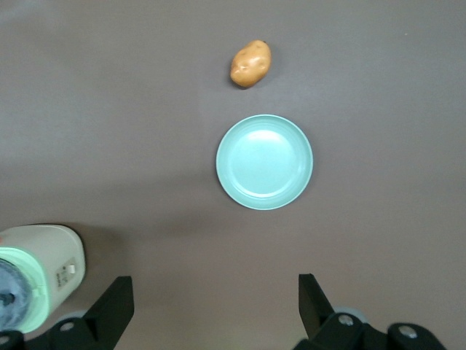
Which of the button at (70, 269) or the cooker at (36, 280) is the shorter distance from the camera?
Options: the cooker | the button
the cooker
More than 0.14 metres wide: is that true of the pale green plate at (263, 162)?
Options: No | Yes
Yes
narrower than 0.05 metres, the potato at (251, 63)?
Options: Yes | No
No
